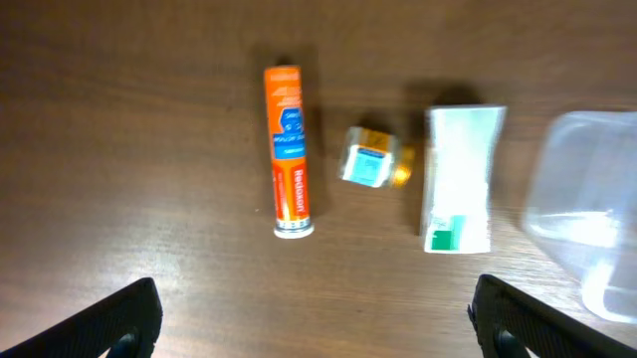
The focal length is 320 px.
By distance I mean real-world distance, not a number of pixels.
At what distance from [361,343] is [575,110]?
0.958 ft

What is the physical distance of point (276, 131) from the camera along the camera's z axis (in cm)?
25.5

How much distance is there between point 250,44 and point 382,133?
134 mm

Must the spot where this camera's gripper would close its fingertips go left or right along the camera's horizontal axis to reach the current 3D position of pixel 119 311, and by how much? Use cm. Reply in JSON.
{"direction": "left", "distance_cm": 4.7}

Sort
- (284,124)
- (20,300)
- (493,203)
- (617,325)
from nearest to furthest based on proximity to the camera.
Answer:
(284,124) < (493,203) < (617,325) < (20,300)

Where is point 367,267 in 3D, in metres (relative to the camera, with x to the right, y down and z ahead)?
(0.046, 0.084, 0.313)

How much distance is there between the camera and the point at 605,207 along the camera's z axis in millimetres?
281

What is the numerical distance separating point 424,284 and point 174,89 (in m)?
0.29

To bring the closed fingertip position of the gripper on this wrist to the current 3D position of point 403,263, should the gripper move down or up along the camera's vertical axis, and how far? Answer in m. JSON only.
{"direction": "down", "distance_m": 0.046}

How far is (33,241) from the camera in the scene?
1.092 feet

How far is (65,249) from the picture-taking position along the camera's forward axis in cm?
33.3

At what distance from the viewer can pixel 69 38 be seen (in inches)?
10.88

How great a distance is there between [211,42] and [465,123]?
21.5 cm

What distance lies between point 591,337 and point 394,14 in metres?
0.25

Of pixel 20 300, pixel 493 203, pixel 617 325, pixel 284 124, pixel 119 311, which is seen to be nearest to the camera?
pixel 119 311

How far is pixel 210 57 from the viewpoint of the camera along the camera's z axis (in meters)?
0.27

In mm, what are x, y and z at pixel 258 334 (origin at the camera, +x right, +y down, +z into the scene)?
(-66, 165, 343)

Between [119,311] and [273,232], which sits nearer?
[119,311]

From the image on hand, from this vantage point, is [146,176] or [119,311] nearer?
[119,311]

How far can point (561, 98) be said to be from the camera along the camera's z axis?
0.855 feet

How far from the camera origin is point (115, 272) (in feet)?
1.10

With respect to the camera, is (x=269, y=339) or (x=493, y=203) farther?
(x=269, y=339)

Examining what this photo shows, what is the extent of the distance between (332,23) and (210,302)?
0.29m

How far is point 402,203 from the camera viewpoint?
29.3 centimetres

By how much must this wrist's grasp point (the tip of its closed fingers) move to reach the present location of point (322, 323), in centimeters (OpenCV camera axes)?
(0.4, 11.5, 23.8)

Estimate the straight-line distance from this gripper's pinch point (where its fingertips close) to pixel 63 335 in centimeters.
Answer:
5.9

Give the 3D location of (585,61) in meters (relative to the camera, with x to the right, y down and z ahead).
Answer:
(0.210, -0.094, 0.253)
